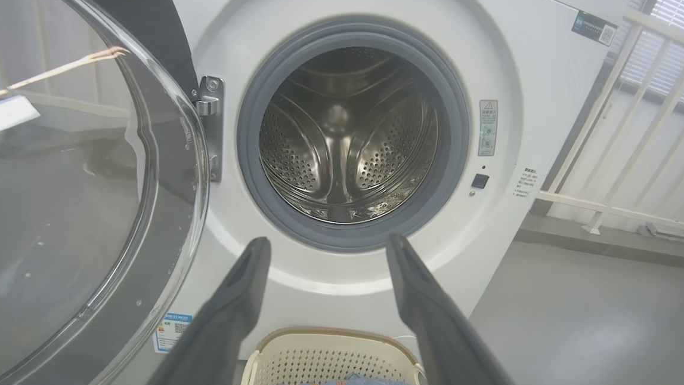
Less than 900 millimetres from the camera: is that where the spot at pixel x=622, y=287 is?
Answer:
no
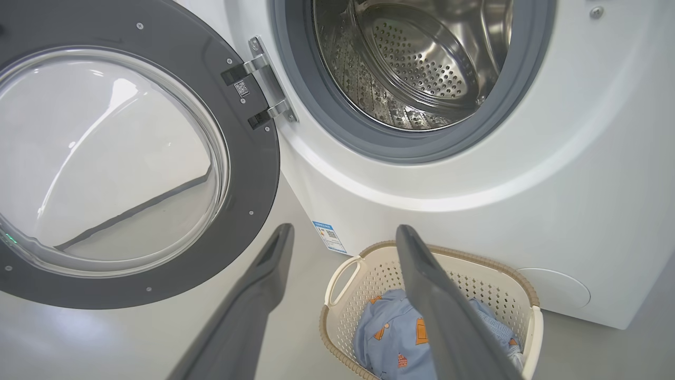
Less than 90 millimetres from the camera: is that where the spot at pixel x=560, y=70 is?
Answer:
no
